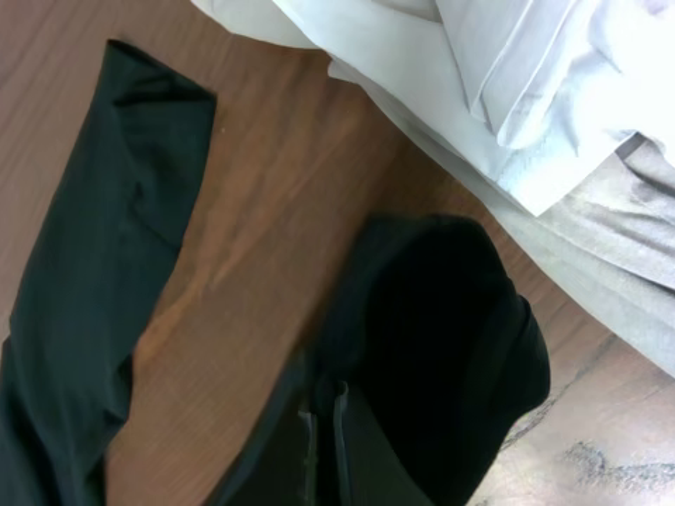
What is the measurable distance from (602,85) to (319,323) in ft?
0.553

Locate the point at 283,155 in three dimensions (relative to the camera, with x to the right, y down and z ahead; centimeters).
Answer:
(-3.0, -5.4, 25.1)

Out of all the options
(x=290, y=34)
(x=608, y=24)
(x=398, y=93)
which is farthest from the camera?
(x=290, y=34)

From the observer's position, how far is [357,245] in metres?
0.239

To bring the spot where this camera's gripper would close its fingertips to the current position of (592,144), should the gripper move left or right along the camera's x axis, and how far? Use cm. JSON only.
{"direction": "right", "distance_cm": 9.0}

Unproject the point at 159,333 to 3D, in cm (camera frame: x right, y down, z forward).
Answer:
(-11.8, 5.4, 29.9)

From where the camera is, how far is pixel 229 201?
0.268m

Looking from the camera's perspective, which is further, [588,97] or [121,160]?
[121,160]

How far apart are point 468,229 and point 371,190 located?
0.054 metres

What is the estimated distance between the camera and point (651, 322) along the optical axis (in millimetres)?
178

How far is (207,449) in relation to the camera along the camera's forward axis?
0.293m

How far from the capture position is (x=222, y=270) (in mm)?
274

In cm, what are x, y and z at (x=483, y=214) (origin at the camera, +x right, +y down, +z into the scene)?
(6.7, -1.8, 21.3)

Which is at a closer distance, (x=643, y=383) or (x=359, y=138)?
(x=643, y=383)

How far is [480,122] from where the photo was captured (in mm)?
176

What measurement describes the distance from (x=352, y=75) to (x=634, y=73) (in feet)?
0.390

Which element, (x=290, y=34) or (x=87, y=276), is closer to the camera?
(x=290, y=34)

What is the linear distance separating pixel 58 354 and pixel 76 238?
0.091 m

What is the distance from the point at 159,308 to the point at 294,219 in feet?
0.386

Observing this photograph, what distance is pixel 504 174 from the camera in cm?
17.8

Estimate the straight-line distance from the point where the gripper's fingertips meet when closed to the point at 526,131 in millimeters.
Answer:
127

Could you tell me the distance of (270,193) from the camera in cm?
25.7

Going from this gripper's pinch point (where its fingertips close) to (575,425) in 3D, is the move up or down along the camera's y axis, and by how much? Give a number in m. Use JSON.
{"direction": "down", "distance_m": 0.042}

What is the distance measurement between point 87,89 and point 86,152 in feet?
0.152

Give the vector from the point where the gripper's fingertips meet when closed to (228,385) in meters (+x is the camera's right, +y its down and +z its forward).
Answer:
(-0.064, 0.048, 0.186)

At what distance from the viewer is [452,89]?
0.178 metres

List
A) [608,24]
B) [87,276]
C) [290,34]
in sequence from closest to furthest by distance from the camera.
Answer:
1. [608,24]
2. [290,34]
3. [87,276]
